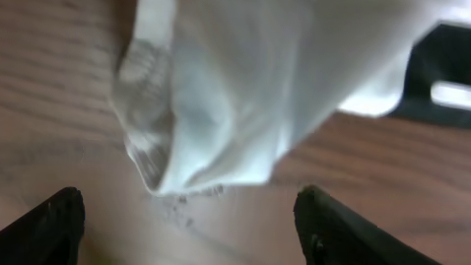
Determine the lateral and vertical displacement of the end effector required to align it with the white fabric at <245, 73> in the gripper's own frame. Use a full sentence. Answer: The sideways and vertical offset from the gripper's axis to the white fabric at <245, 73> is 1.7 centimeters right and 3.6 centimeters up.
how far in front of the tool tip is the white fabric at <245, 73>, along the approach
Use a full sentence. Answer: In the pointing direction, the distance still to close between the jaws and the white fabric at <245, 73> is 1.3 centimeters.
